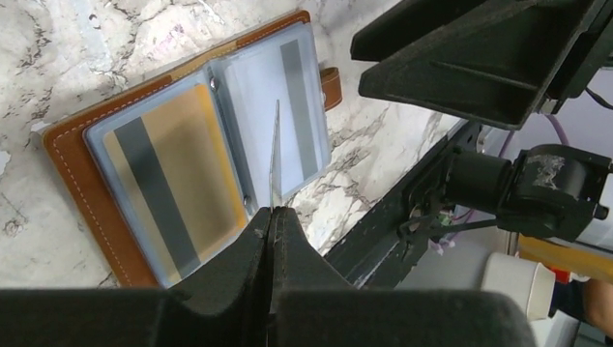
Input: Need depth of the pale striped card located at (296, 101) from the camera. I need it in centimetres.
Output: about 23.7 centimetres
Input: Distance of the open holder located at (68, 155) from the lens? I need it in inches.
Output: about 6.0 inches
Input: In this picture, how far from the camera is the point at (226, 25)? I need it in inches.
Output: about 8.0 inches
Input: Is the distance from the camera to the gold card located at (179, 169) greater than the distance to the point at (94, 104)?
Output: yep
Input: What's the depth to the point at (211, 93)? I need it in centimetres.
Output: about 19.4 centimetres
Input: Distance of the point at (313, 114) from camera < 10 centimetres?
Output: nope
